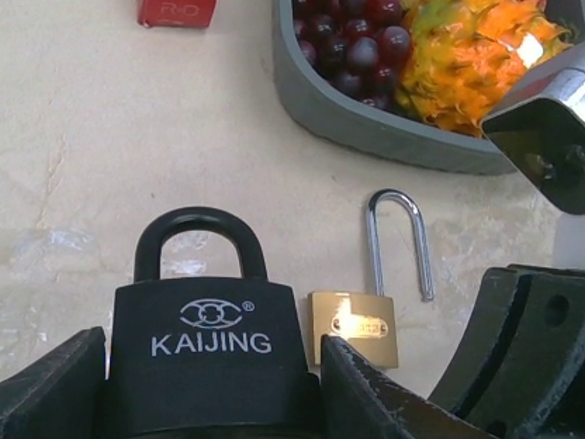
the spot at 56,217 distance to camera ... 308 millimeters.
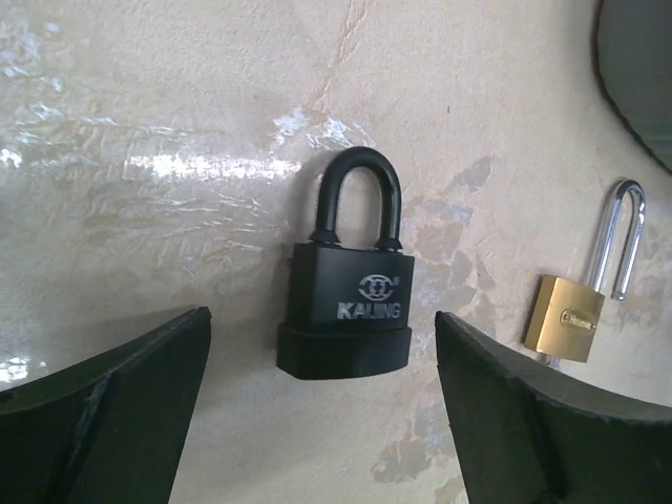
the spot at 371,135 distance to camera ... 177 millimeters.
